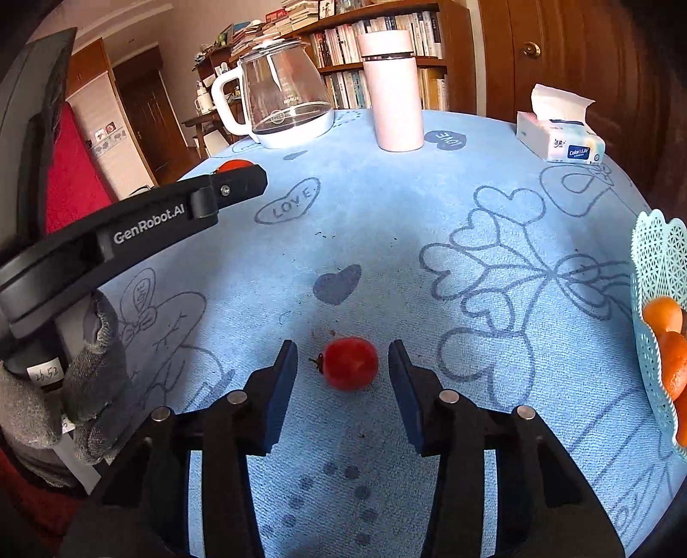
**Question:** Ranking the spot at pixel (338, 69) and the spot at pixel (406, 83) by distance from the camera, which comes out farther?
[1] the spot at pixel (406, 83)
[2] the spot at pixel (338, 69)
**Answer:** 2

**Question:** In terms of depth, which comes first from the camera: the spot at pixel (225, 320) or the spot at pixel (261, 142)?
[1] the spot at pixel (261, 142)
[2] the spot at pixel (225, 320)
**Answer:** 2

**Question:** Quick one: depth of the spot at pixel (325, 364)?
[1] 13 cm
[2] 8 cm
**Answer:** 1

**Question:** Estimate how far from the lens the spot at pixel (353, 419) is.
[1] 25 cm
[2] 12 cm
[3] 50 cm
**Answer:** 2

